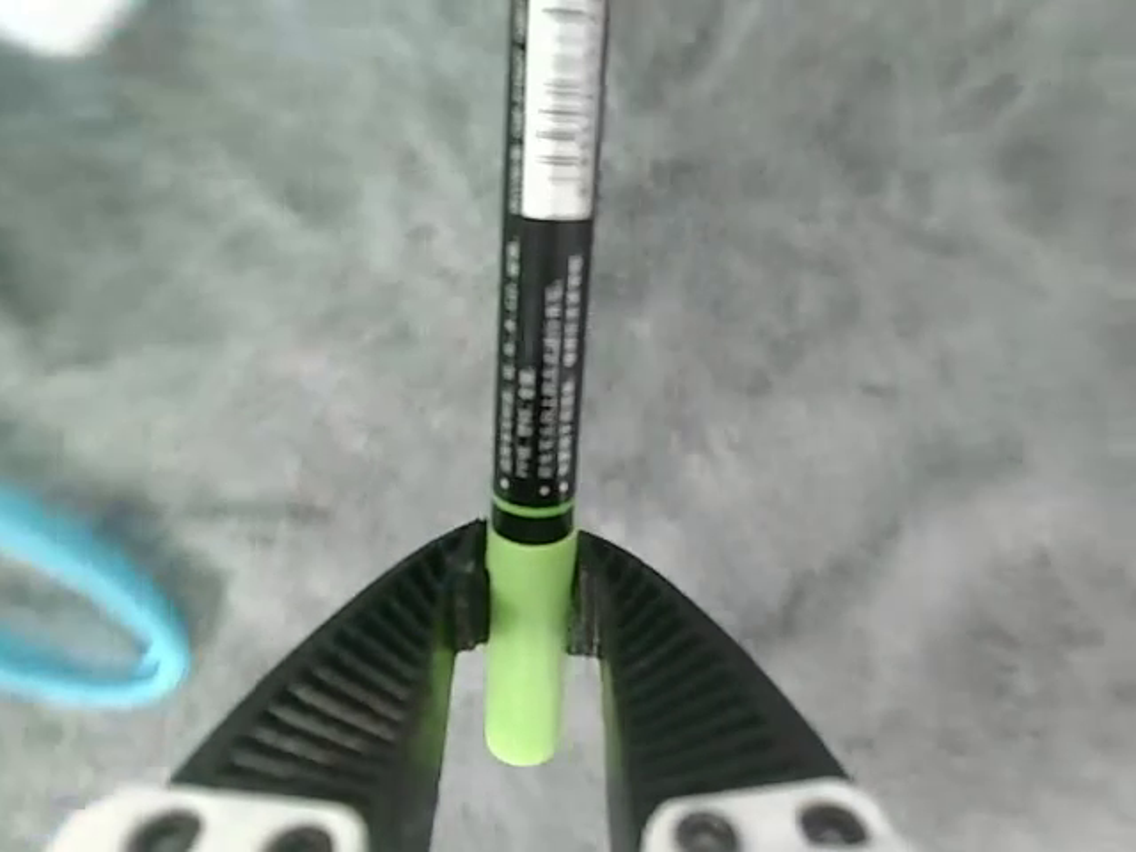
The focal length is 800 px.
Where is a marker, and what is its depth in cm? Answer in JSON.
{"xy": [544, 322], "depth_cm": 10.0}
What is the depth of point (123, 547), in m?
0.16
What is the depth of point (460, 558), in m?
0.12
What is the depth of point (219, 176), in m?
0.12
